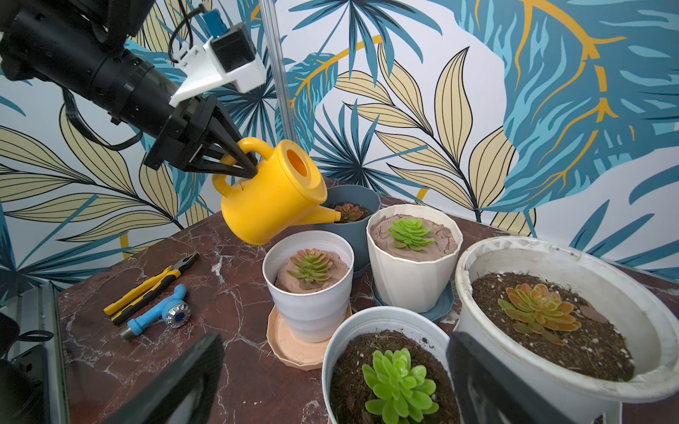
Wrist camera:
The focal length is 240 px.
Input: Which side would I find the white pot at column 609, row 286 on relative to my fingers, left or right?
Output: right
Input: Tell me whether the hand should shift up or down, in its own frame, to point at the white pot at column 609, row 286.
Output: down
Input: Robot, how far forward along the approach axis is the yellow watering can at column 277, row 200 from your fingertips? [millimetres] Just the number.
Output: 209
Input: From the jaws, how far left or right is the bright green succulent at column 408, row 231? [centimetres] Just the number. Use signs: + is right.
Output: 11
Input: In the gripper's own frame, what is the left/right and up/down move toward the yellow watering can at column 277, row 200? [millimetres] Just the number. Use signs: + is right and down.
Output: [-74, 38]
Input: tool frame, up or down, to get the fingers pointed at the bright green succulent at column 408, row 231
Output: down
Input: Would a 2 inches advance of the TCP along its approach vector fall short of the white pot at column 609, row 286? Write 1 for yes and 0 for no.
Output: 1
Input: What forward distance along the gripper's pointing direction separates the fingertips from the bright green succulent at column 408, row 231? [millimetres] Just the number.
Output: 243
